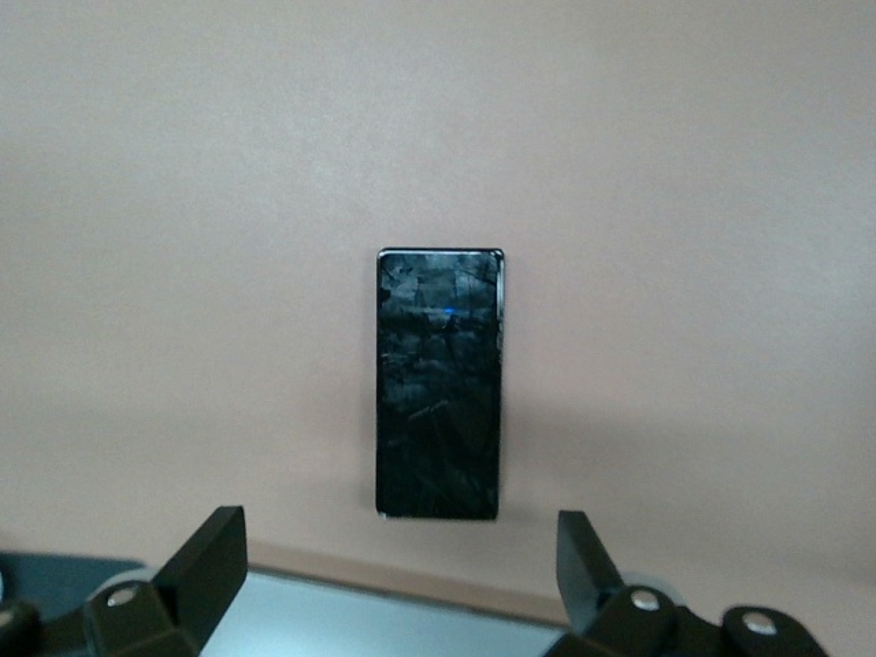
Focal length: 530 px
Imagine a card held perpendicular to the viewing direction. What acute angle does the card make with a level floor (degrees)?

5

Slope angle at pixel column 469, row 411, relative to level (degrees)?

0

